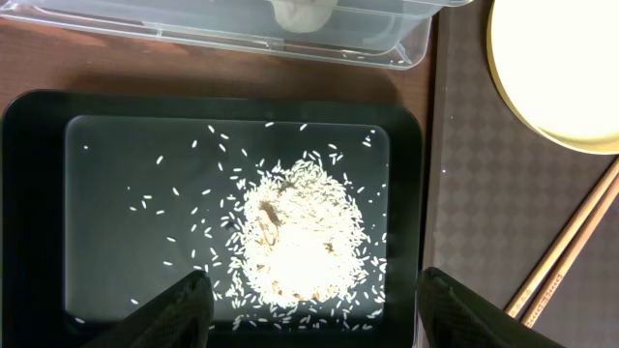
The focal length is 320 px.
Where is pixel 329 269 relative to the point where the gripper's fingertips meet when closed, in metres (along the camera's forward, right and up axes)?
(0.153, 0.015, -0.041)

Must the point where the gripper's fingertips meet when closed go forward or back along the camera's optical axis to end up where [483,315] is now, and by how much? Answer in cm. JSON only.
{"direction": "back", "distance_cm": 3.2}

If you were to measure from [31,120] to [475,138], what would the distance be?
320mm

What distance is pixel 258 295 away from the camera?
245 millimetres

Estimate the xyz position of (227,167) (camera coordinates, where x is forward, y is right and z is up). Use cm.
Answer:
(24.0, -6.4, 0.5)

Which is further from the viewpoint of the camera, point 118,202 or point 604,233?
point 604,233

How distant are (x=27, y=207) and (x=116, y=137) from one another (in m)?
0.071

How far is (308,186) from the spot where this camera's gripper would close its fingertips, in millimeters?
151

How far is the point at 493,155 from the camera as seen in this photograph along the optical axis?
0.838 feet

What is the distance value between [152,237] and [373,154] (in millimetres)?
183

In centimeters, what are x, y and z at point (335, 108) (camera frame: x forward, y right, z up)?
(22.7, 1.7, 4.8)

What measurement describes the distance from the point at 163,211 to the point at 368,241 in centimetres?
16.0

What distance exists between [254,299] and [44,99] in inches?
7.78

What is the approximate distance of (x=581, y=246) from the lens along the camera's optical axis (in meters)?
0.261

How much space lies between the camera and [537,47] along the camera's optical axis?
25.3 cm

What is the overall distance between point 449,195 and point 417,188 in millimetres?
48

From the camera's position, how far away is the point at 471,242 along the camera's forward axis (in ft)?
0.841

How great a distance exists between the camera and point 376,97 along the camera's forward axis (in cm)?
24.8

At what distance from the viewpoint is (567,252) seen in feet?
0.854

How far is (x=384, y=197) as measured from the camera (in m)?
0.251

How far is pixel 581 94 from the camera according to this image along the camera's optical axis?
25.7 centimetres

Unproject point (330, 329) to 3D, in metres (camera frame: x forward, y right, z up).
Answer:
(0.251, 0.015, -0.124)

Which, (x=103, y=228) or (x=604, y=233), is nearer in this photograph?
(x=103, y=228)

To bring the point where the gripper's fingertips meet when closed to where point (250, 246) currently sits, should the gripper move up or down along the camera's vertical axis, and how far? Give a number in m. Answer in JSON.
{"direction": "down", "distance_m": 0.022}

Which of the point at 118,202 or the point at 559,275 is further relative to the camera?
the point at 559,275
